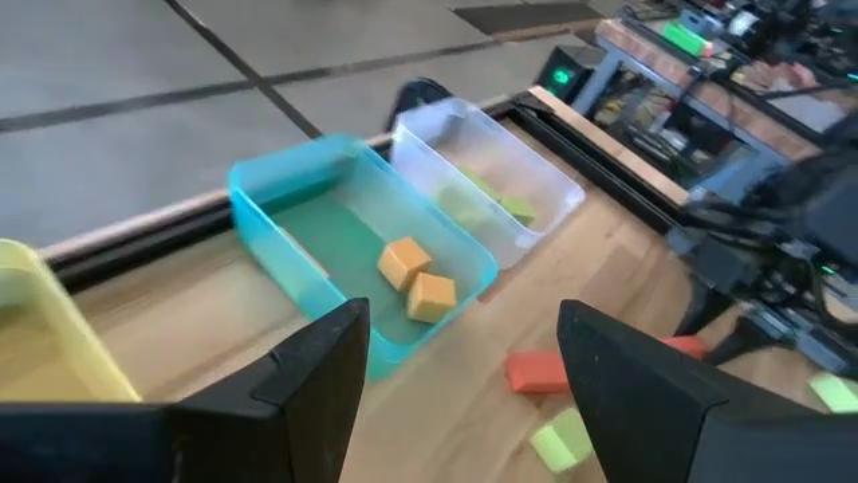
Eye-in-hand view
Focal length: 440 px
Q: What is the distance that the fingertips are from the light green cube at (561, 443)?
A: About 23.9 centimetres.
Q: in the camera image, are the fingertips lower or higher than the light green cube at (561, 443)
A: Higher.
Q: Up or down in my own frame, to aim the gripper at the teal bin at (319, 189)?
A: Down.
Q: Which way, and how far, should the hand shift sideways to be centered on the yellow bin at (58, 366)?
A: Left by 22.7 centimetres.
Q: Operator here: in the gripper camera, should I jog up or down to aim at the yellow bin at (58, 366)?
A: Down.
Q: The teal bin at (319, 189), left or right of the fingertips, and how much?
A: Left by 11.7 centimetres.
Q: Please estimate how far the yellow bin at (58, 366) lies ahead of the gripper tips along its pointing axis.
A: About 11.2 centimetres.
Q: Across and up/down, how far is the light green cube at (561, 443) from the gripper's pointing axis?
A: Right by 7.9 centimetres, down by 17.7 centimetres.
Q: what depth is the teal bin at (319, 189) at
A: About 40.9 centimetres.
